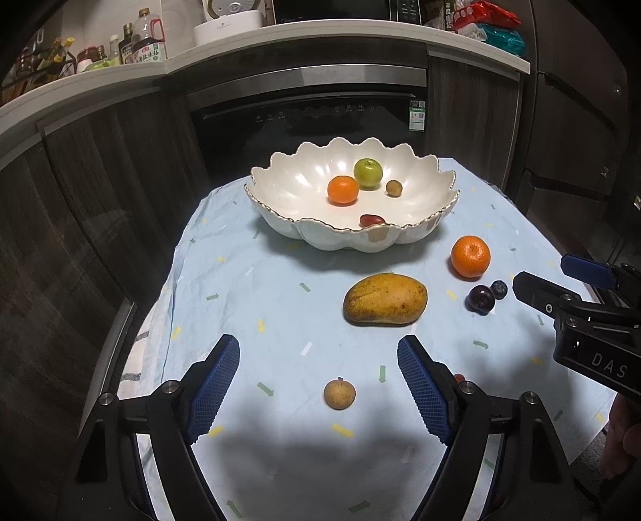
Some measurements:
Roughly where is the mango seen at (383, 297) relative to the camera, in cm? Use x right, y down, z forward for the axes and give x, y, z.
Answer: [5.5, 2.0, 19.9]
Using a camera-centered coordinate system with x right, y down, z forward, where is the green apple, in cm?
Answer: [7.7, -15.6, 34.9]
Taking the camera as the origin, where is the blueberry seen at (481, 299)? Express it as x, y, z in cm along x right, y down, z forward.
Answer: [15.7, 2.5, 19.7]
